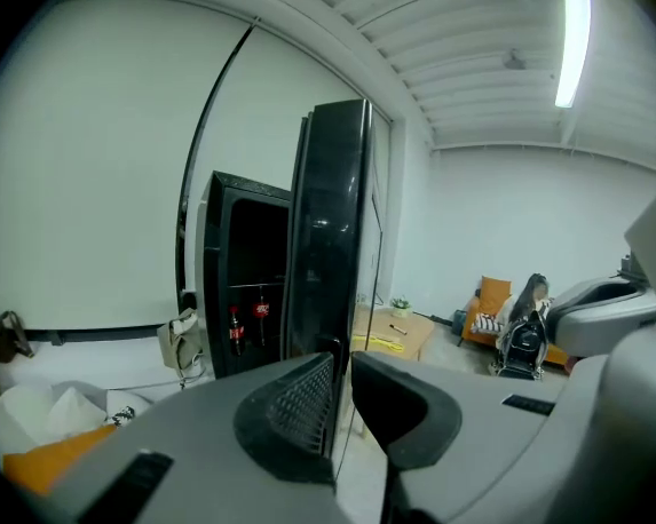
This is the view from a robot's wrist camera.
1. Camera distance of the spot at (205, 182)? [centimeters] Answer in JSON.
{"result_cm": 78.2}
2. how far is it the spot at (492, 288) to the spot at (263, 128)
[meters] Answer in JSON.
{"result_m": 2.843}
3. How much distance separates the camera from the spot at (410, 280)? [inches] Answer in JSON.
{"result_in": 83.6}
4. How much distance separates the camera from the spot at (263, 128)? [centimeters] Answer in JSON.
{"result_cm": 90.1}
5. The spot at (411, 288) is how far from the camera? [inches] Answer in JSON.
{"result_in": 86.4}
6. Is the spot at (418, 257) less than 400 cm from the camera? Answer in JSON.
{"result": true}
